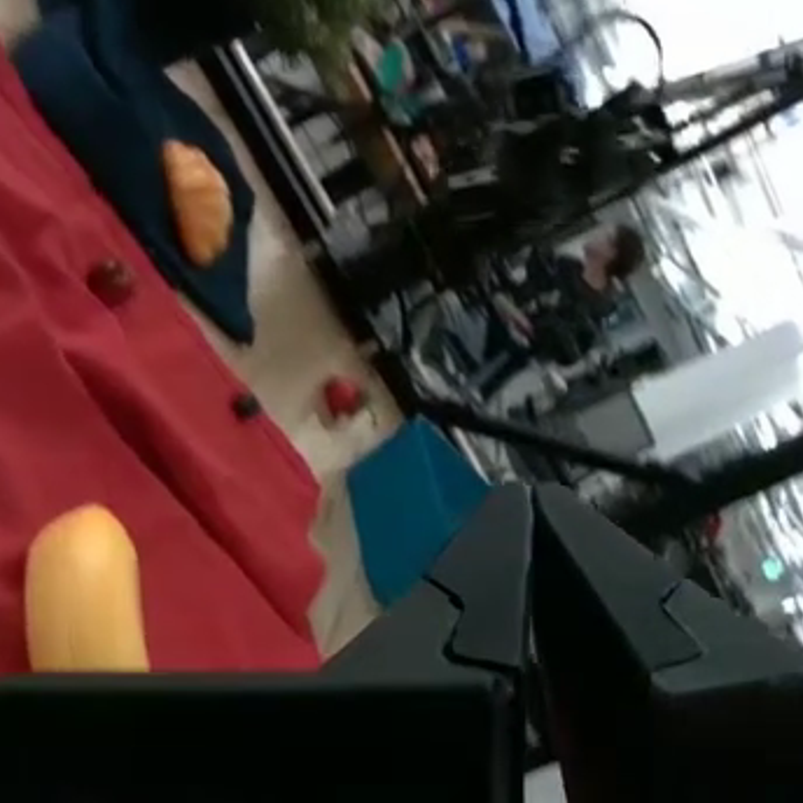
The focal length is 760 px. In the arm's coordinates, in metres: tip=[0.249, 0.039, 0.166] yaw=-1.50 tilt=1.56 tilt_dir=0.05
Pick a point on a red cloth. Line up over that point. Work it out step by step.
Red cloth: pixel (33, 405)
Spot straight below the gripper: left of the picture
Gap right in the picture ≈ -0.038 m (measured in the arm's xy plane; from this camera angle, the point appears right of the landing spot)
Gap up in the picture ≈ 0.166 m
Picture right, in the arm's axes = (cos(yaw), sin(yaw)) = (cos(-1.50), sin(-1.50)) = (0.071, -0.997)
Picture up, in the arm's axes = (-sin(yaw), cos(yaw)) = (0.997, 0.071)
Move = gap right × picture right + gap up × picture up = -0.038 × (0.071, -0.997) + 0.166 × (0.997, 0.071) = (0.163, 0.050) m
New position = tip + move = (0.249, 0.039) + (0.163, 0.050) = (0.412, 0.089) m
Distance to move = √(0.163² + 0.050²) = 0.170 m
Lined up before the move (within 0.02 m)? 0.170 ≥ 0.02, so no
